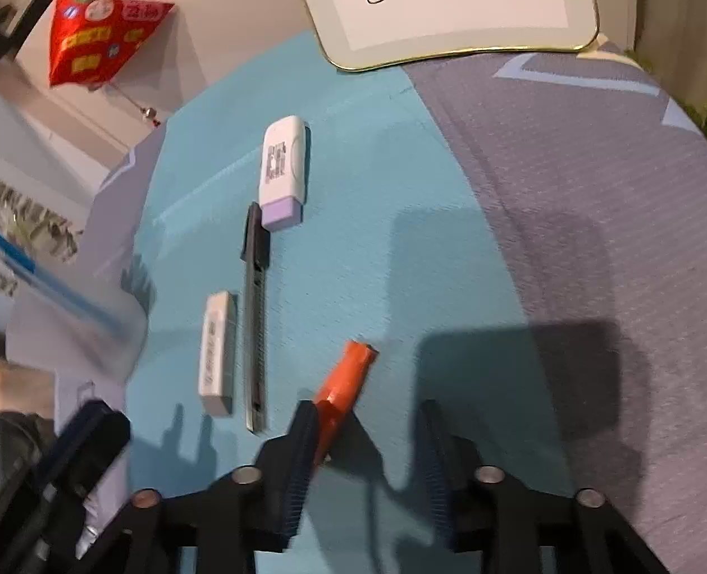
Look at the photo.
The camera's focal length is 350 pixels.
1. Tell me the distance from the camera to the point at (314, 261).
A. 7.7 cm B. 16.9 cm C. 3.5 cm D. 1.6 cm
B. 16.9 cm
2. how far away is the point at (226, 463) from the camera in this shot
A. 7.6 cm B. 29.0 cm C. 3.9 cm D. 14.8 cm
D. 14.8 cm
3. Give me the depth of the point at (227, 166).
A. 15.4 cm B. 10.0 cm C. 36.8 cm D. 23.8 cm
D. 23.8 cm
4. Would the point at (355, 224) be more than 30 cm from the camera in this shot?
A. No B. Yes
A. No
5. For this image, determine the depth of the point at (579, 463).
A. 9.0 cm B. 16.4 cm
A. 9.0 cm
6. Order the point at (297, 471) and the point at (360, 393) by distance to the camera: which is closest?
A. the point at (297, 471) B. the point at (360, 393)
A. the point at (297, 471)
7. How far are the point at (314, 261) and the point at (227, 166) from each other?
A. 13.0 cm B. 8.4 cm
A. 13.0 cm
